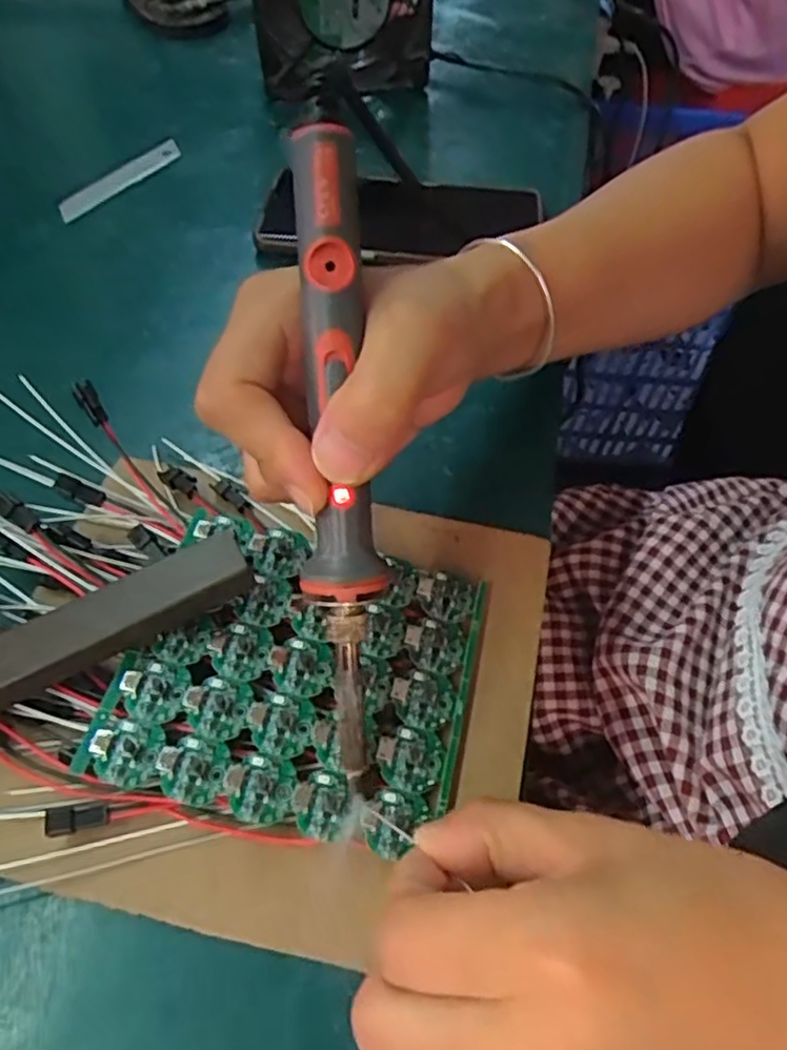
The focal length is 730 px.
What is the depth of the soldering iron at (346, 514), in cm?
22.1
